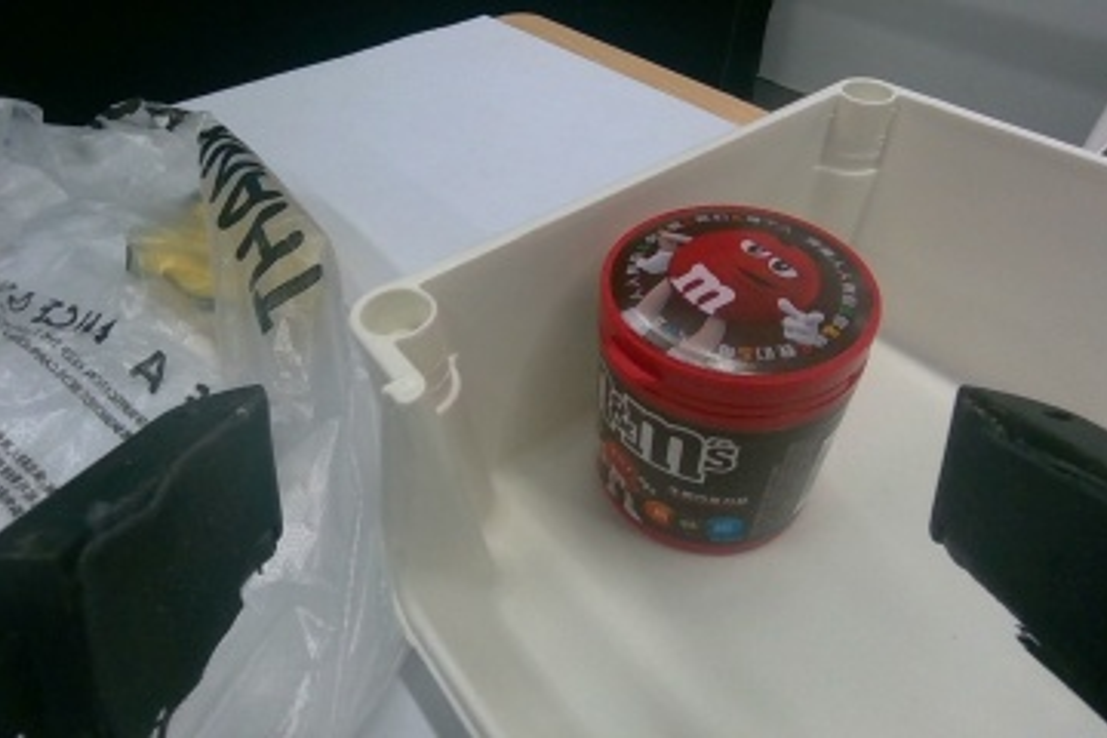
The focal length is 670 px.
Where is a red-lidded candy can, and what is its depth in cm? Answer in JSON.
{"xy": [739, 290], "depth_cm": 15.0}
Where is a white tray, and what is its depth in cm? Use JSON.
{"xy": [588, 631], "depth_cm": 17.5}
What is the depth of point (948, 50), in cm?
127.1
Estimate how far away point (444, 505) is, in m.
0.150
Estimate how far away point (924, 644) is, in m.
0.169
